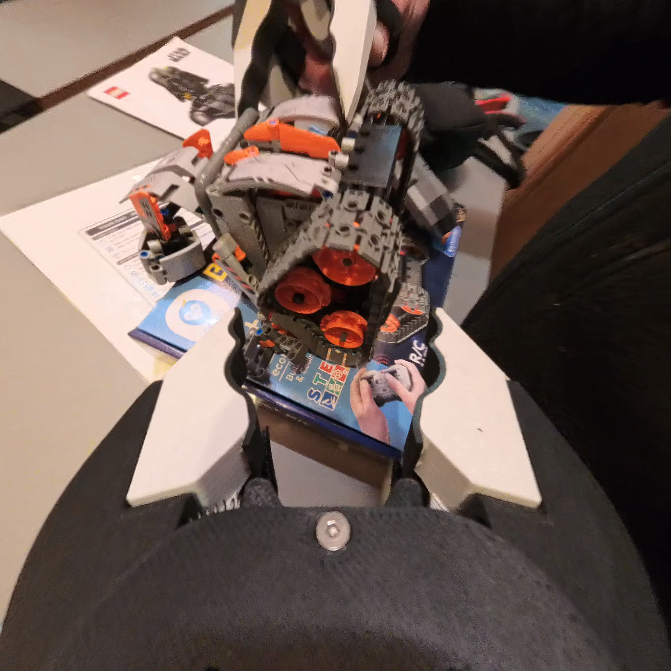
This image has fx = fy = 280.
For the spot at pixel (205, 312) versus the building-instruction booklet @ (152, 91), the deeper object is the building-instruction booklet @ (152, 91).
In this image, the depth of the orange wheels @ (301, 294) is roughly 16 centimetres.
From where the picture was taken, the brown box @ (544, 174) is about 71 centimetres away.
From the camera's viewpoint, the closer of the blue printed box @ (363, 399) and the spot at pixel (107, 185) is the blue printed box @ (363, 399).
